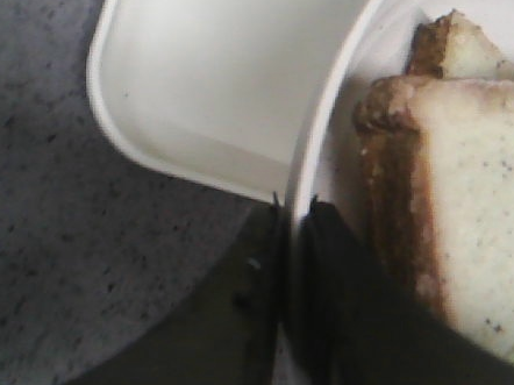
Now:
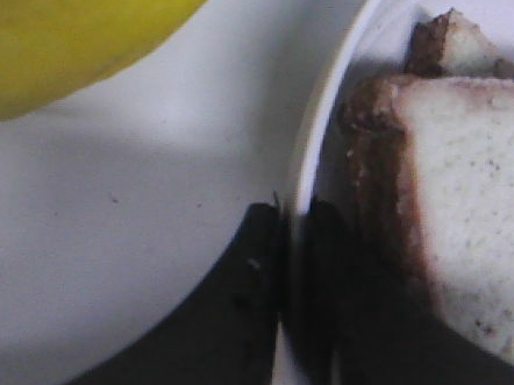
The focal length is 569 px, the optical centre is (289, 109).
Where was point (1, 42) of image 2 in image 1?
out of view
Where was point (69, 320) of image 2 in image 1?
[236, 14]
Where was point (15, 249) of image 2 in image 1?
out of view
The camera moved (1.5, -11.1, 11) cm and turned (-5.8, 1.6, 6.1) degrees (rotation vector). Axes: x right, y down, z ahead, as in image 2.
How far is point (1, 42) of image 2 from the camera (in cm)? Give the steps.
Match in image 1: out of view, so can't triangulate
Depth ≈ 8.7 cm
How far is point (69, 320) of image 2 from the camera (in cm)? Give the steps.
Match in image 1: (236, 14)
Lens distortion: small
Corrected for the turn = (236, 14) rotated by (5.8, -1.6, -6.1) degrees = (205, -39)
Parallax in y = -39 − 320 = -359 px
Pixels from centre = -39 − 109 = -148 px
Depth = (focal length × move down − pixels from centre × move ahead) / parallax = (569 × (-11.1) − (-148) × 11) / (-359) = (-6315.9 − (-1628)) / (-359) = -4687.9 / (-359) = 13.1 cm
